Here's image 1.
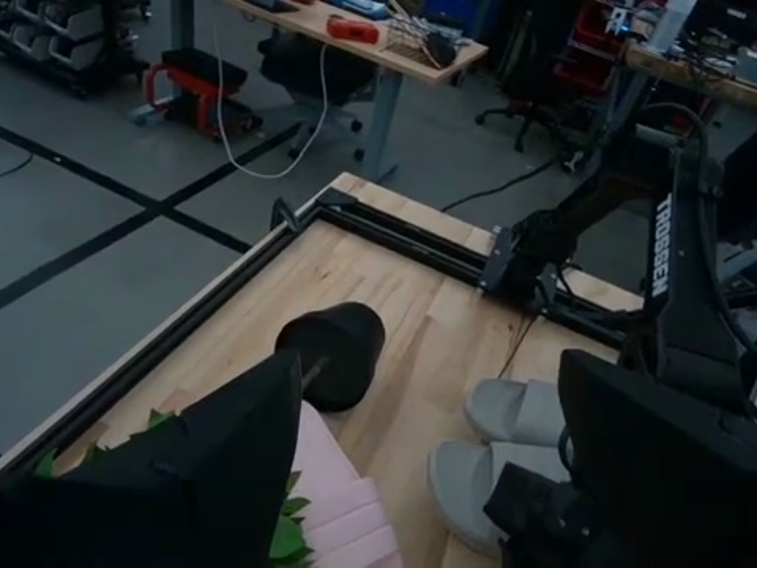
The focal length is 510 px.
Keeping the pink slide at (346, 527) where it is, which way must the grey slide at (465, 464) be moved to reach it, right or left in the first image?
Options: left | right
left
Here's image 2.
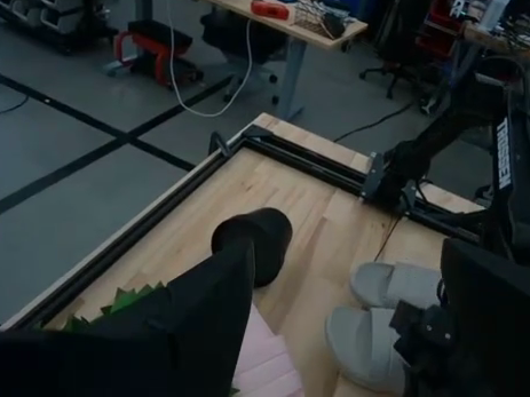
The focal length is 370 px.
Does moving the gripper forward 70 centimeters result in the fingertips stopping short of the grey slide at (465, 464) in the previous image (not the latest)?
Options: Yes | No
No
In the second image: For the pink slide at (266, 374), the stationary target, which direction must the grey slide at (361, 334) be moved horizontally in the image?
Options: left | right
left
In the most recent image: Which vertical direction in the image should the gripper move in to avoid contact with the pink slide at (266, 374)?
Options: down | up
up
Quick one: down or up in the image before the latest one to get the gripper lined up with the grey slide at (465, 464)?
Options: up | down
down
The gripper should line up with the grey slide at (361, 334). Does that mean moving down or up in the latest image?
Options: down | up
down
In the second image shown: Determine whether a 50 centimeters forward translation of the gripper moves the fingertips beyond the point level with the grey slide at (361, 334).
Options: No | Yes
Yes
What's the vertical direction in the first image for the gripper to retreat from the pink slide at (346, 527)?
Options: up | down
up
